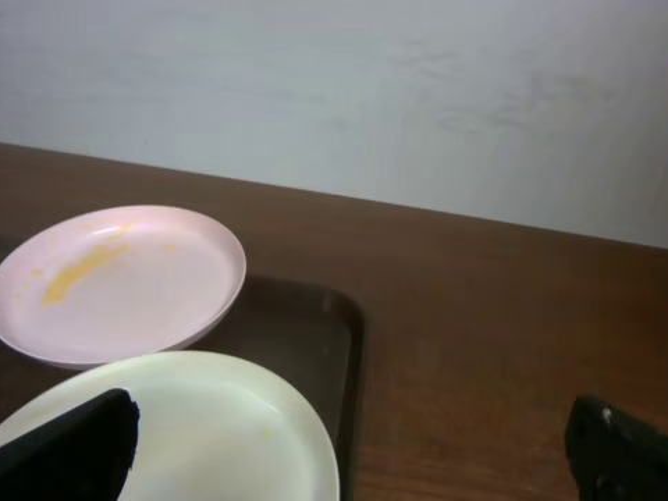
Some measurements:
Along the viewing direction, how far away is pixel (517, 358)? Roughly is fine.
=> 0.37 meters
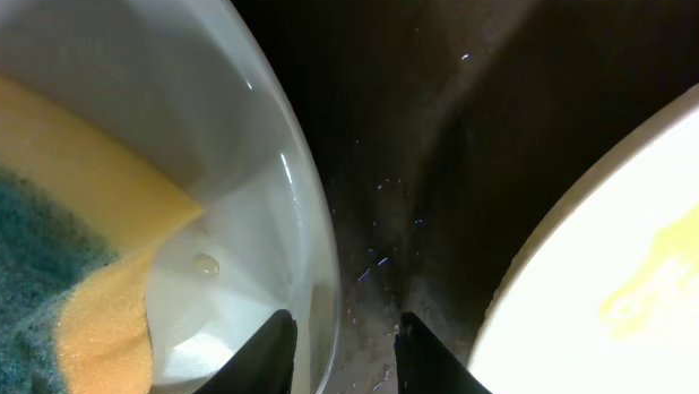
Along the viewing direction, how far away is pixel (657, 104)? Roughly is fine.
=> 0.07 meters
